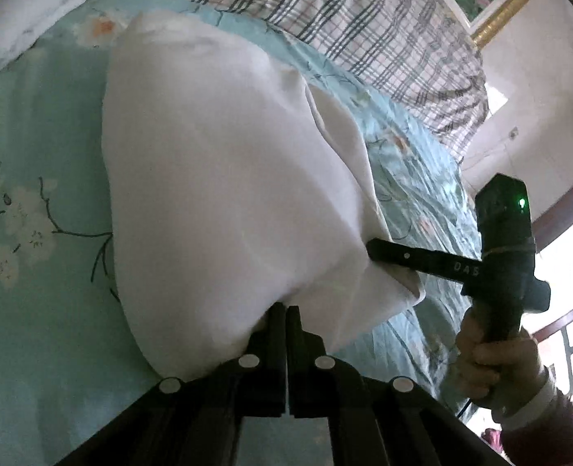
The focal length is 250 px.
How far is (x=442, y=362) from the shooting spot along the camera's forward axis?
0.711ft

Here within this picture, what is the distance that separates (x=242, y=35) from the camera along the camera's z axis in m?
0.339

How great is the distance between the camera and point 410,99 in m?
0.602

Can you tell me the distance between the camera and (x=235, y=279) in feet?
0.322

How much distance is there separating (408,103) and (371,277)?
2.165 ft

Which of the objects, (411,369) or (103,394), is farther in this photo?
(411,369)

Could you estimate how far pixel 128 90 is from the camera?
0.323ft

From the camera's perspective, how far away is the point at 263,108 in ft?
0.518

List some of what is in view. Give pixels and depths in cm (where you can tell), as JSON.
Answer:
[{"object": "plaid pillow", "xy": [369, 24]}, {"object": "large white garment", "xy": [221, 168], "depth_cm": 11.1}, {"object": "teal floral bedsheet", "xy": [32, 299]}]

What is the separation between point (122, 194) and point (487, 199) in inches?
11.08

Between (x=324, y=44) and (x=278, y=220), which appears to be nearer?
(x=278, y=220)

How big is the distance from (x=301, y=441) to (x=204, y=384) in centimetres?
9.0

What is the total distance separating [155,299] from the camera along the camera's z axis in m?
0.079

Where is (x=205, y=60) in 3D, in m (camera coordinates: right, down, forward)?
(-0.053, -0.116, 0.135)

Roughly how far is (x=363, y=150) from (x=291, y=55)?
0.968 feet

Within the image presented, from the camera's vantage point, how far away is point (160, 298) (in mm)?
79

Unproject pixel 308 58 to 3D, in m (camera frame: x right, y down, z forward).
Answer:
(0.047, -0.356, 0.424)

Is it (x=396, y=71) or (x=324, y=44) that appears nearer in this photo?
(x=324, y=44)
